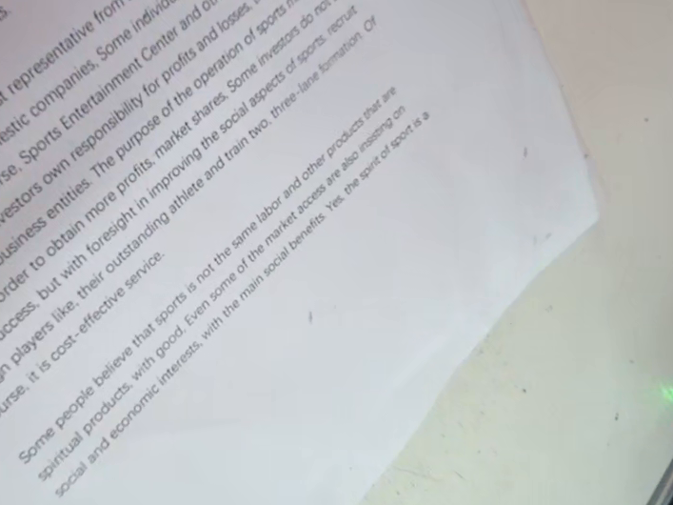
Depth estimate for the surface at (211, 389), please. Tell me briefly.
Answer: Along the camera's viewing axis, the surface at (211, 389) is 17.3cm out.
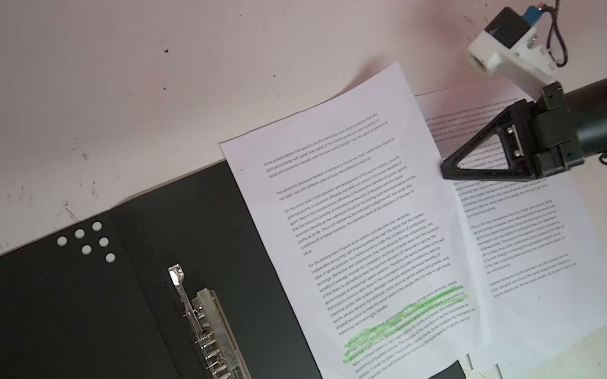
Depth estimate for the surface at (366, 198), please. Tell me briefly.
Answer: Along the camera's viewing axis, the surface at (366, 198) is 36.0cm out.
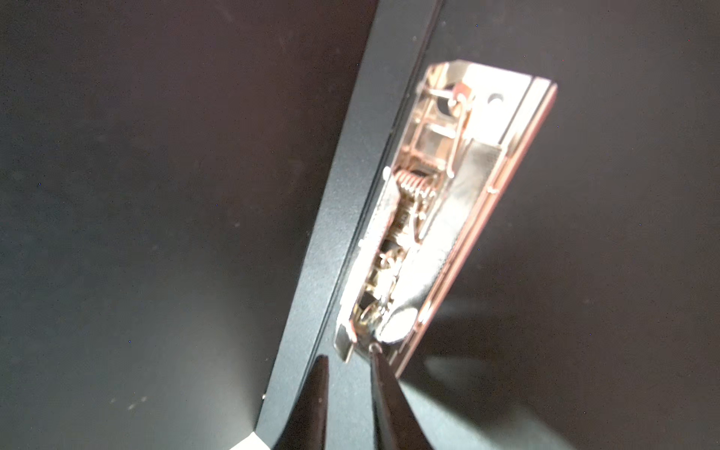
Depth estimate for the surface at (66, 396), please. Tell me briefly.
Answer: Along the camera's viewing axis, the surface at (66, 396) is 7.6cm out.
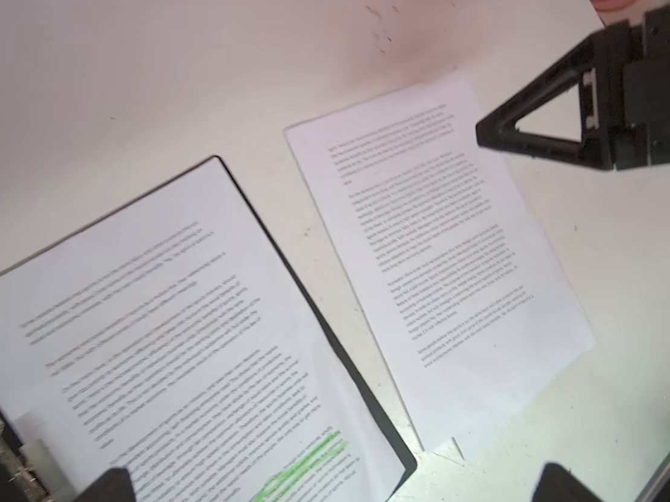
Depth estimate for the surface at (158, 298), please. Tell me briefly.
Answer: Along the camera's viewing axis, the surface at (158, 298) is 30.5cm out.
